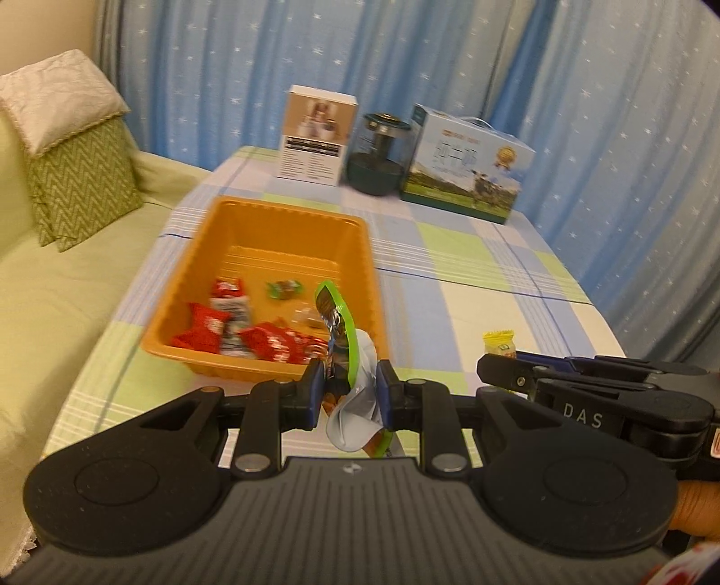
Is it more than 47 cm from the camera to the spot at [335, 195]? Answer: Yes.
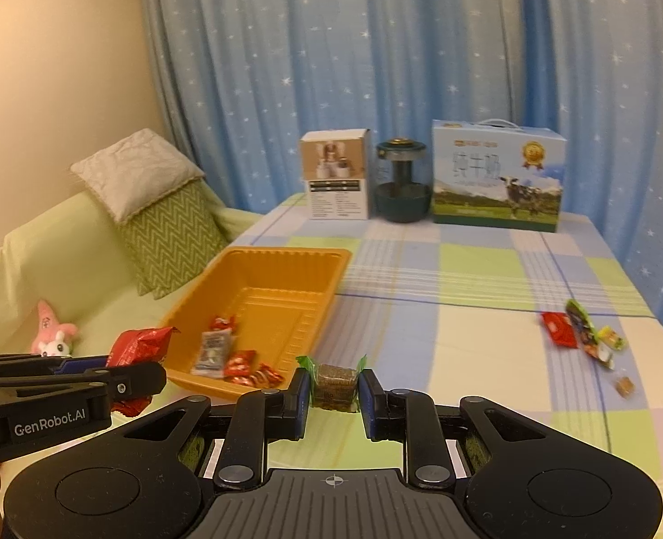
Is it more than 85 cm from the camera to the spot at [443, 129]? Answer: No.
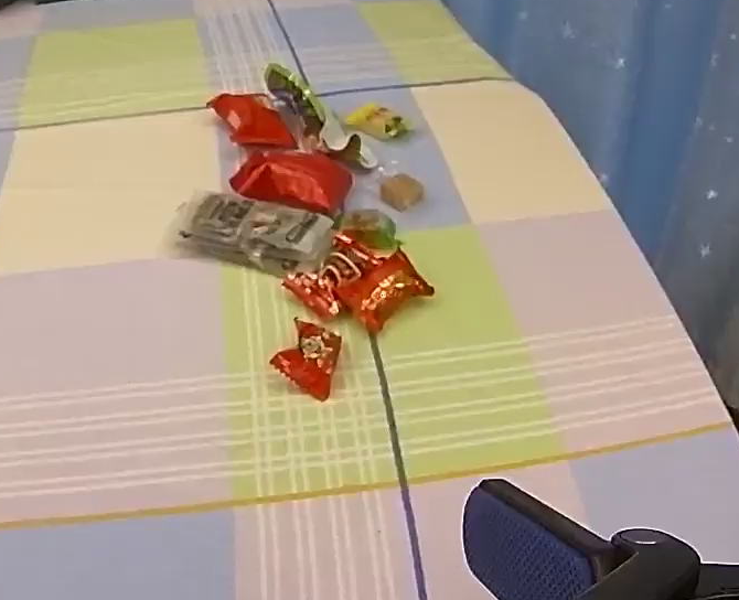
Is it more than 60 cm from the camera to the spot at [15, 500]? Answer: No.
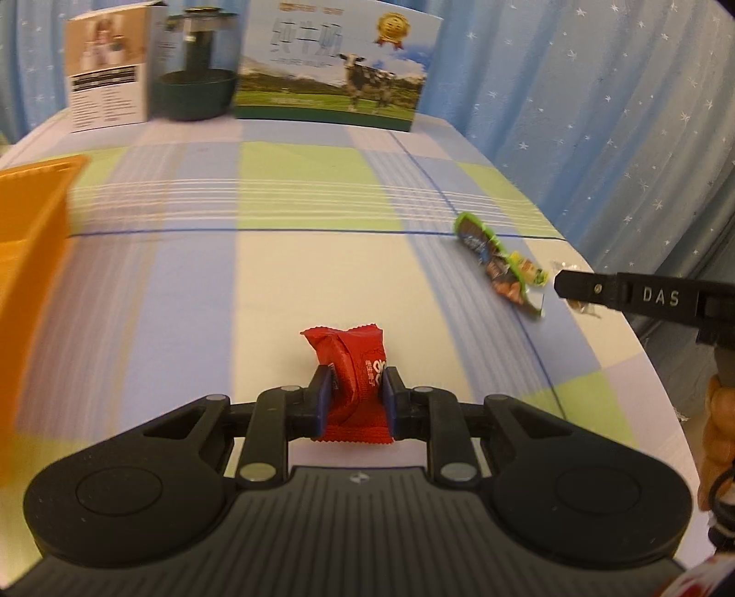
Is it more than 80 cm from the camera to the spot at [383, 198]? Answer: No.
